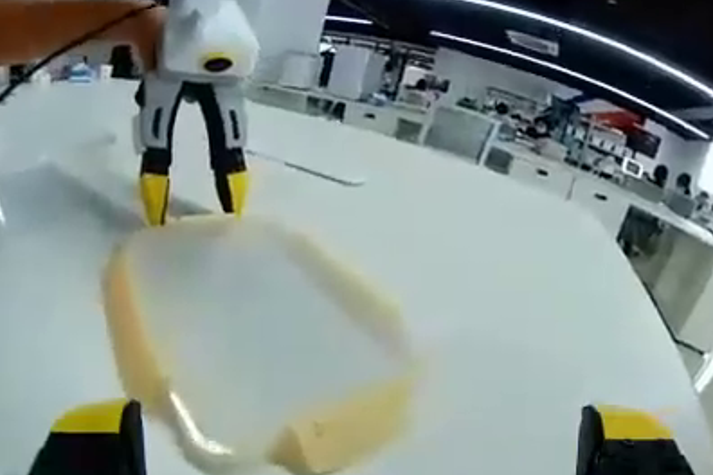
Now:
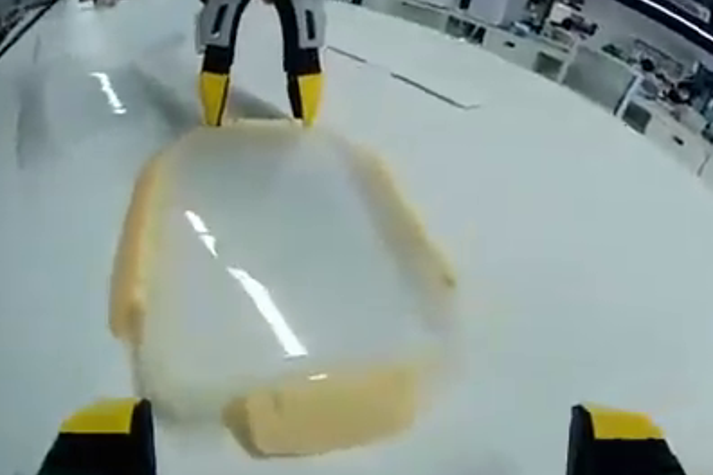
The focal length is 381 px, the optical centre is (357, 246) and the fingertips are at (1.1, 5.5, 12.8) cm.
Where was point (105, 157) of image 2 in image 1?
[59, 260]
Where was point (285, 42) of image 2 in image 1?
[211, 142]
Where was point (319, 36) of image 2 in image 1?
[242, 136]
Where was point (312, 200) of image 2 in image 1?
[269, 280]
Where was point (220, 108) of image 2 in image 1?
[163, 208]
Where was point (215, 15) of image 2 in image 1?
[152, 117]
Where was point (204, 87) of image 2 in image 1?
[146, 188]
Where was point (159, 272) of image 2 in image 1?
[168, 354]
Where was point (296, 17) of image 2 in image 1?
[222, 117]
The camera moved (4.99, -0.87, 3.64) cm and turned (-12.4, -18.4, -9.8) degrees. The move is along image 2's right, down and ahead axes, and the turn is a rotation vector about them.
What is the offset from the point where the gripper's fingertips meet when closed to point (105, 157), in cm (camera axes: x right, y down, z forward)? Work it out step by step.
Match in image 1: (59, 260)
Lens distortion: too large to triangulate
Depth by eye ≈ 21.9 cm
Right of the camera ≈ -17.7 cm
Down from the camera ≈ -6.2 cm
Offset = (right, down, depth) − fingertips = (-17.7, -6.2, 21.9) − (1.1, 5.5, 12.8) = (-18.8, -11.7, 9.1) cm
Between the fingers? no
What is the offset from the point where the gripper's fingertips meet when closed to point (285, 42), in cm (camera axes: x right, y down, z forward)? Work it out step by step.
Match in image 1: (211, 142)
Lens distortion: large, but it mostly cancels out here
Without the rotation = (211, 142) rotated by (12.4, 18.4, 9.8) degrees = (360, 42)
Disparity in x = 360 − 285 = 75 px
Pixels from centre = 360 − 357 = 3 px
Depth = (focal length × move right − pixels from centre × move ahead) ÷ disparity = (381 × 4.99 − 3 × 3.64) ÷ 75 = (1901.19 − 10.92) ÷ 75 = 1890.27 ÷ 75 = 25.2 cm
Right of the camera ≈ -5.4 cm
Down from the camera ≈ -15.3 cm
Offset = (right, down, depth) − fingertips = (-5.4, -15.3, 25.2) − (1.1, 5.5, 12.8) = (-6.5, -20.8, 12.4) cm
Between the fingers? no
